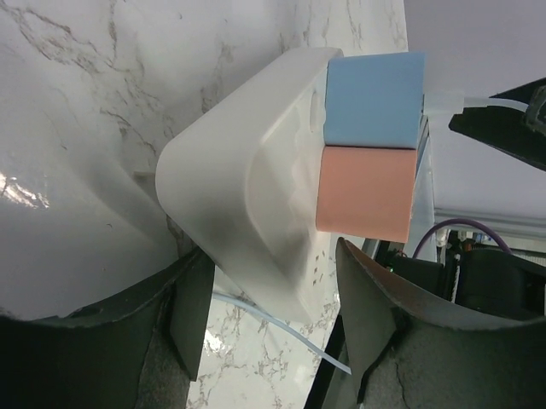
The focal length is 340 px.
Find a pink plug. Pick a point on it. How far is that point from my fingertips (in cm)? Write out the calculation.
Where the fingertips would meet: at (274, 247), depth ≈ 14.9 cm
Pink plug: at (367, 192), depth ≈ 15.2 cm
Ahead = object depth - fingertip depth = 15.2 - 14.9 = 0.3 cm
Right of the fingertips ≈ 4.2 cm
Down from the fingertips ≈ -2.5 cm
Total distance = √(ahead² + right² + down²) = √(0.3² + 4.2² + (-2.5)²) = 4.9 cm
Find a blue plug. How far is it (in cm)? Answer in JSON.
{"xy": [375, 98], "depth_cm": 14.8}
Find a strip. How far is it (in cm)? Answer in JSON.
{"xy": [239, 196], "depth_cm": 8.9}
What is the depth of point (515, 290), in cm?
30.3
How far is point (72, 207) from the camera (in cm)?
10.2
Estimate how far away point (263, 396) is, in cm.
20.9
